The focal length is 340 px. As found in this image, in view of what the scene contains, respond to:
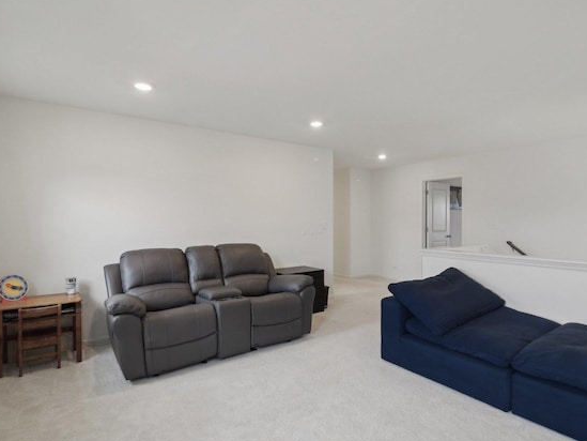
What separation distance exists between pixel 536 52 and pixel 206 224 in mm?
3711

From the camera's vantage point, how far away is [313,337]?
378cm

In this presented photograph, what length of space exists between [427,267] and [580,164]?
9.22ft

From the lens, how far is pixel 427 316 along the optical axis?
8.95 feet

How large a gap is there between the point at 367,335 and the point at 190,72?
3.13 metres

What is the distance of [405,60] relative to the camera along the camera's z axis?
247cm

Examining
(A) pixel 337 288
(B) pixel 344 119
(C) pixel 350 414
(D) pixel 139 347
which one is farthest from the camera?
(A) pixel 337 288

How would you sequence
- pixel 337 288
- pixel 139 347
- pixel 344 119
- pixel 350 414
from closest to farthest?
1. pixel 350 414
2. pixel 139 347
3. pixel 344 119
4. pixel 337 288

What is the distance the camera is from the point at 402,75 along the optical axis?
2.73 metres

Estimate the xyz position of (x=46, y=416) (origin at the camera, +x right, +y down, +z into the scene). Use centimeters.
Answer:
(-163, 130, 236)

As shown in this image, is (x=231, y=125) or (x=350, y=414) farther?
(x=231, y=125)

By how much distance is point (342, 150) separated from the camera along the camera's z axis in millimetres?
5671

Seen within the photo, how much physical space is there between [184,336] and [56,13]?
2413mm

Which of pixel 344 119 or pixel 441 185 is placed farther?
pixel 441 185

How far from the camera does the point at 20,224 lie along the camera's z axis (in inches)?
135

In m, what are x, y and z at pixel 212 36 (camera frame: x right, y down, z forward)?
(-0.51, -1.17, 2.22)

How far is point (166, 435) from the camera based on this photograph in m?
2.12

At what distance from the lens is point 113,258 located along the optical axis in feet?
12.6

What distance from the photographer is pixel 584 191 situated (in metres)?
4.50

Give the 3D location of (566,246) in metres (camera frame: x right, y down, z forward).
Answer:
(3.88, 0.37, 4.70)

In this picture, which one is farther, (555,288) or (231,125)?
(231,125)

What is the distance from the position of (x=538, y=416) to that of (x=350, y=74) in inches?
106

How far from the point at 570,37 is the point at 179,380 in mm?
3720
